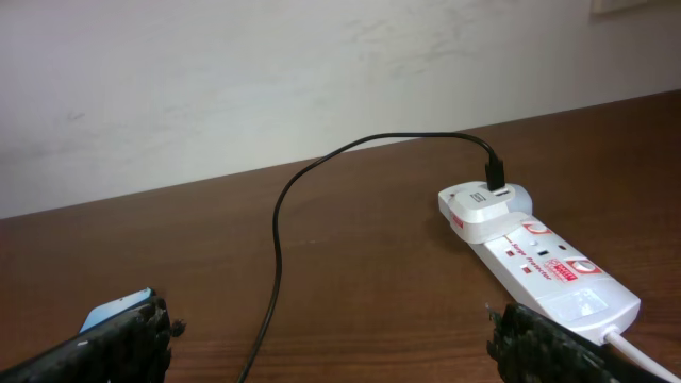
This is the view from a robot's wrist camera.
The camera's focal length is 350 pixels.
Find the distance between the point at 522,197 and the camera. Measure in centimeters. ~30.9 cm
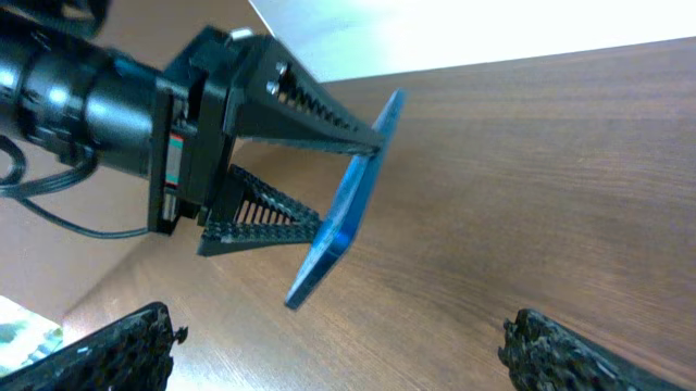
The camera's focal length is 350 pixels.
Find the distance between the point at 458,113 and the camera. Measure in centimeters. ~51.9 cm
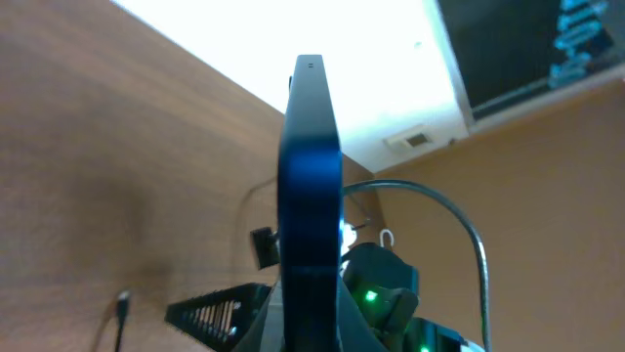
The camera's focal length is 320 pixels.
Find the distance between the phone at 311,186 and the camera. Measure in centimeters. ~5.6 cm
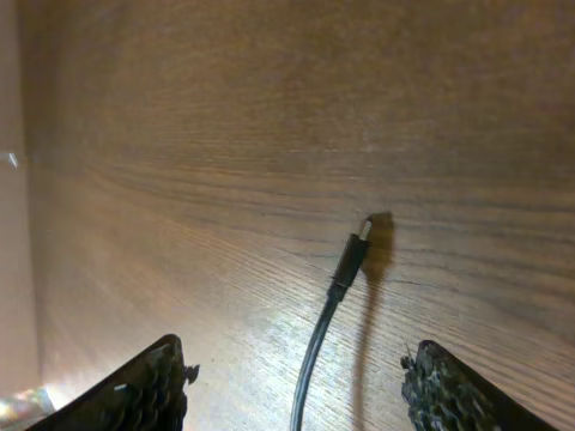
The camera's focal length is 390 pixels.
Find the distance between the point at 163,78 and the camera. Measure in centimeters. ~26.2 cm
